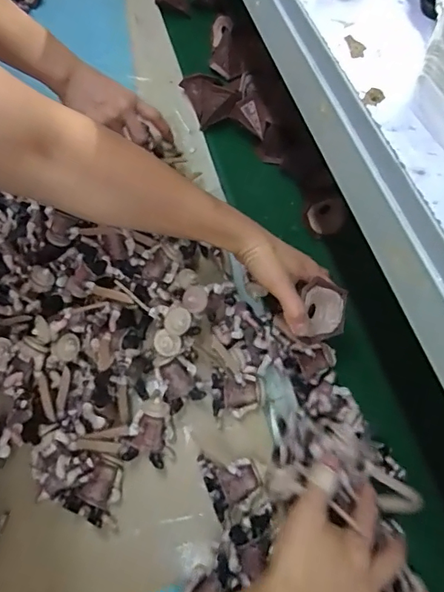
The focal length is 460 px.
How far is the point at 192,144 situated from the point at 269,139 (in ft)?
0.38

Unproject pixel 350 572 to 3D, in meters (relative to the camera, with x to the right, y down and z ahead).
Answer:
(0.097, 0.200, 0.403)

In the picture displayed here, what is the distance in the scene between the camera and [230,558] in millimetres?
457

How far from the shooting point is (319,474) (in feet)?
1.42

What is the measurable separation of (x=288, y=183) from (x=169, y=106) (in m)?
0.23

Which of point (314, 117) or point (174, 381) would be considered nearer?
point (314, 117)

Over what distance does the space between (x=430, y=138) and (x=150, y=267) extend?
0.34m

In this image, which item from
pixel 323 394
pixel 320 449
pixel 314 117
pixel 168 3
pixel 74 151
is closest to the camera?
pixel 314 117

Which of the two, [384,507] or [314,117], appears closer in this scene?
[314,117]

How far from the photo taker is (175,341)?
47.8 cm

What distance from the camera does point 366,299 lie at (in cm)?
59.2

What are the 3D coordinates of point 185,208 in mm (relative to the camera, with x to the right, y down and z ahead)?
(-35, -87, 430)

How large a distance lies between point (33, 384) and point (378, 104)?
41.3cm

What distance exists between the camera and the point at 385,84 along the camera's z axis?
21.9 cm

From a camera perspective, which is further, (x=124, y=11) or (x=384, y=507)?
(x=124, y=11)

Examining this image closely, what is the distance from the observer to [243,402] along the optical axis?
505 millimetres

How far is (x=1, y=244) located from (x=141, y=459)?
10.08 inches

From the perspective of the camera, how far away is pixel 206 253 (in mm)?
577

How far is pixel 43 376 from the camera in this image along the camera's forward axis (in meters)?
0.49

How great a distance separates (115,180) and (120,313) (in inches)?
6.04

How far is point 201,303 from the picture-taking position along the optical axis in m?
0.48

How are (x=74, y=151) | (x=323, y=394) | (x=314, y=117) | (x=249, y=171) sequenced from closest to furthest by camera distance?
1. (x=314, y=117)
2. (x=74, y=151)
3. (x=323, y=394)
4. (x=249, y=171)

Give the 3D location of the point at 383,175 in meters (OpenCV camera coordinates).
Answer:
(0.078, -0.060, 0.216)
